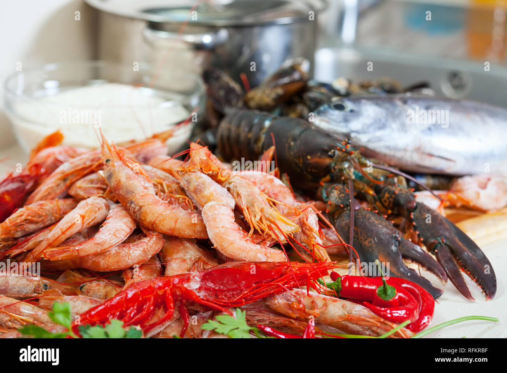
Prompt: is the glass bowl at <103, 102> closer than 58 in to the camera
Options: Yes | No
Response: Yes

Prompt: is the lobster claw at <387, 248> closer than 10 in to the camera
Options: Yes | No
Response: No

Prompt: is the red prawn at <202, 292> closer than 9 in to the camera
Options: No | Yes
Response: No

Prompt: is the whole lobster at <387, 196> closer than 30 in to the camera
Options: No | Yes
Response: Yes

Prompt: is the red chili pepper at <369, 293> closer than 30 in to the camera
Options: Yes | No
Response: Yes

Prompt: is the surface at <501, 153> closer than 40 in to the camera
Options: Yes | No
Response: Yes

